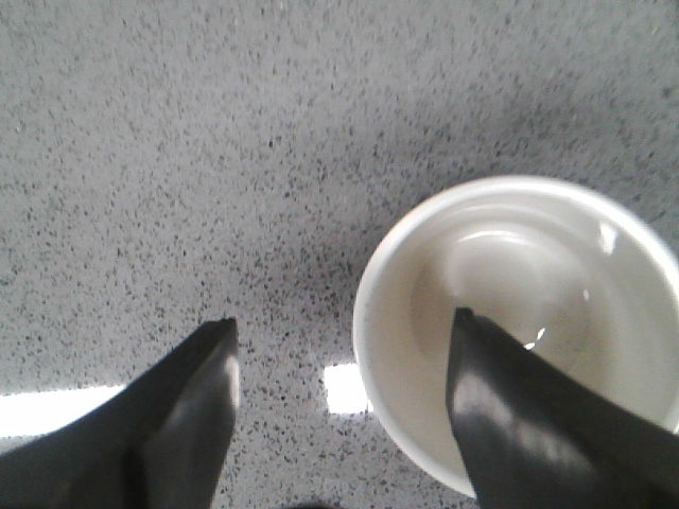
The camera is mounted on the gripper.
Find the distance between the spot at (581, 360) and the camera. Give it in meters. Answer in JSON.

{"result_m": 0.221}

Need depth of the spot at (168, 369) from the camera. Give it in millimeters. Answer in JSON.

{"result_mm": 92}

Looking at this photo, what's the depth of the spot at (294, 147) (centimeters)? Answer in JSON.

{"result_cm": 26.2}

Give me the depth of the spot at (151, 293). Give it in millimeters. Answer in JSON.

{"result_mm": 273}

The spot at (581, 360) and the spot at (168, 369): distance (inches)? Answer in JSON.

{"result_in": 7.3}

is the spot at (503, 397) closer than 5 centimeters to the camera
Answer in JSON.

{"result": false}

